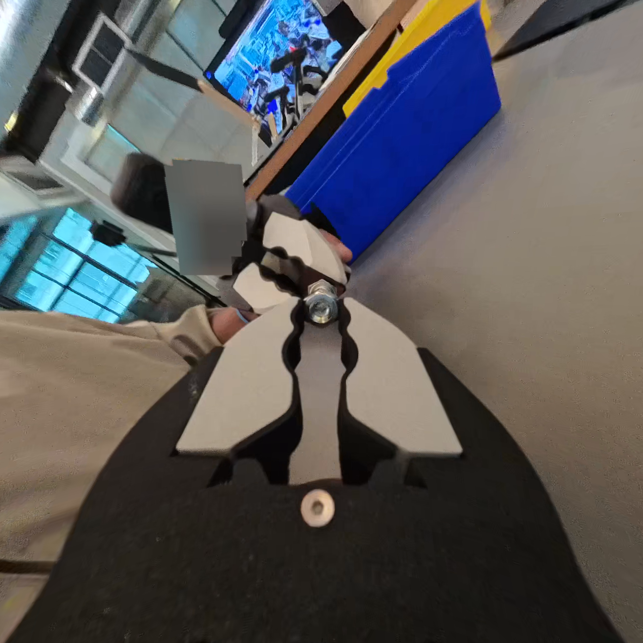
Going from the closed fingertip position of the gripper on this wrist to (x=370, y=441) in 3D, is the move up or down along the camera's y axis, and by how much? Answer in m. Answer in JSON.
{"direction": "down", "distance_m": 0.039}

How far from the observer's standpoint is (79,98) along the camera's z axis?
3207 mm

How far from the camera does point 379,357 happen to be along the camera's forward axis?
0.090 m

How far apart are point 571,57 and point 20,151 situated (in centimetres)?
542.3

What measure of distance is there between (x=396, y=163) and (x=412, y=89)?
6.8cm

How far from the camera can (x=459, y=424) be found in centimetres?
6.9

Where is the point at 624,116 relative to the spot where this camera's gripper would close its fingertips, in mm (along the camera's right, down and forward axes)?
(222, -140, 54)

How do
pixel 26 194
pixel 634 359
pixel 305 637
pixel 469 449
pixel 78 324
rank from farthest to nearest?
pixel 26 194 > pixel 78 324 > pixel 634 359 > pixel 469 449 > pixel 305 637

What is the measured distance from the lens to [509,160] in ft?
0.856

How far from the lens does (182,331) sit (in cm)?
41.8

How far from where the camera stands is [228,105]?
1007 millimetres

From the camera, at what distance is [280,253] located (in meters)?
0.196

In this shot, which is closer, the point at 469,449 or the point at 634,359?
the point at 469,449

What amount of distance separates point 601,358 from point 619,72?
26.7cm

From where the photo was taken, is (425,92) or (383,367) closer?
(383,367)

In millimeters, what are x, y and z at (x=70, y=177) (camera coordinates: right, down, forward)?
(-3432, -1959, 3684)

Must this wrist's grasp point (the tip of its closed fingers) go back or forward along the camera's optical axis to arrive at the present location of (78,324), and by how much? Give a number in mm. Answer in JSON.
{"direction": "forward", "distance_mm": 210}

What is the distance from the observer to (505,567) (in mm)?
43

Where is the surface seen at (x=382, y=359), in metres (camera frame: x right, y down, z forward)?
(0.020, 0.012, 0.089)

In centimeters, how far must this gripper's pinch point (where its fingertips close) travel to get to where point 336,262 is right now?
3.0

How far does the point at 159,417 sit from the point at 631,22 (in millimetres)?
474

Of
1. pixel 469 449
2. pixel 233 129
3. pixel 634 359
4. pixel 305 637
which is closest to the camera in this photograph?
pixel 305 637

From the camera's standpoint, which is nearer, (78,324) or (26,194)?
(78,324)

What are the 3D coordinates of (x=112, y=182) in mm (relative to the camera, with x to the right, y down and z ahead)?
(-3106, -2062, 4007)

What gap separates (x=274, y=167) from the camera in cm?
68.8

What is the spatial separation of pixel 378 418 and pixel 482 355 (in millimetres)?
137

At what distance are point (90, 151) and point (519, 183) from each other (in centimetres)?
541.9
